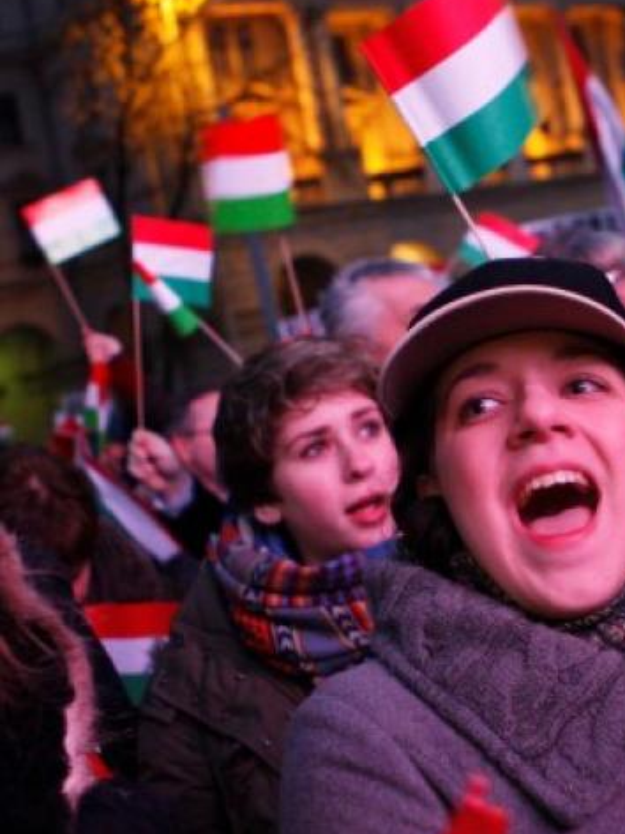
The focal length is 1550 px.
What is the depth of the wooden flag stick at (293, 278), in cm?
540.4
